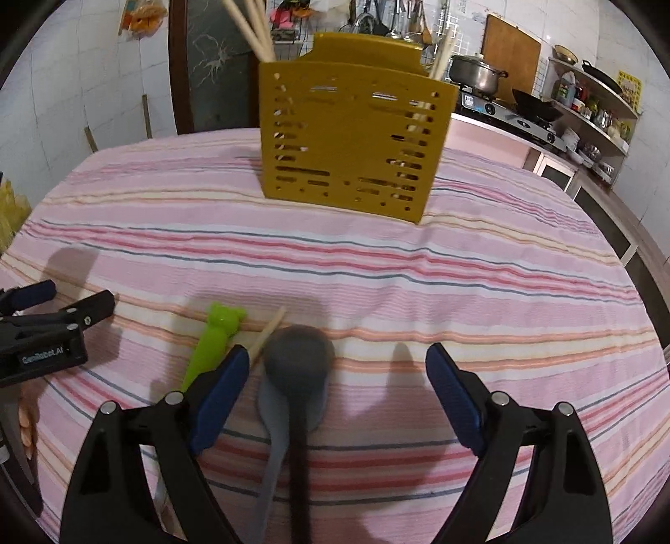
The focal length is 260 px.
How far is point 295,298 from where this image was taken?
0.156 metres

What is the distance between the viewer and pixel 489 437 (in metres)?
0.055

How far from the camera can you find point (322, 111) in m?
0.167

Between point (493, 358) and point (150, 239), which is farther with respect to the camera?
point (150, 239)

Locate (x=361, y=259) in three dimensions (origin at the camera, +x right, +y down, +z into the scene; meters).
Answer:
(0.018, -0.011, 0.180)

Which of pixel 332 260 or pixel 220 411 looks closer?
pixel 220 411

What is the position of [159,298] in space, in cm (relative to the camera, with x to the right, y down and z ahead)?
(-11.9, 1.6, 14.5)

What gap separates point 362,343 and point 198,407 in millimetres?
94

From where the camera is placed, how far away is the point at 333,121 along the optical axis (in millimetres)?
172

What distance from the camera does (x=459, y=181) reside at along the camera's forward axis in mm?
284

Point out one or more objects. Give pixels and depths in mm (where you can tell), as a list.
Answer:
- grey spoon (292, 399): 111 mm
- single chopstick (268, 333): 137 mm
- dark spoon (299, 359): 120 mm
- green-handled utensil (210, 343): 123 mm
- mustard-yellow slotted utensil holder (348, 137): 181 mm
- pot (478, 73)

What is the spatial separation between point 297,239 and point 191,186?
15.2 cm

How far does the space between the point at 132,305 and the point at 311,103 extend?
0.196 metres

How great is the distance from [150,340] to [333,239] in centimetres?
14.7

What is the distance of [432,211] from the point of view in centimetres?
23.4

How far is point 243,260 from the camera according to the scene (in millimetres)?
173

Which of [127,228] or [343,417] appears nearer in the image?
[343,417]

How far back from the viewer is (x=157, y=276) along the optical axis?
0.157 metres
